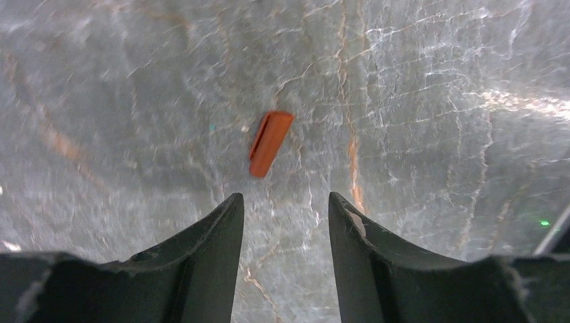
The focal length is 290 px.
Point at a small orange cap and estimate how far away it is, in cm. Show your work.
Location: (271, 142)
Edge pixels: (256, 137), (279, 148)
Size in pixels = sqrt((279 - 256)**2 + (148 - 137)**2) = 25 px
Actual size ~ 1.5 cm
Distance = focal length * actual size / size in pixels = 290 * 1.5 / 25 = 17.4 cm
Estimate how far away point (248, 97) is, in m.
0.158
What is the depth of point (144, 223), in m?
0.194
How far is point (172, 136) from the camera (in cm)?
16.6
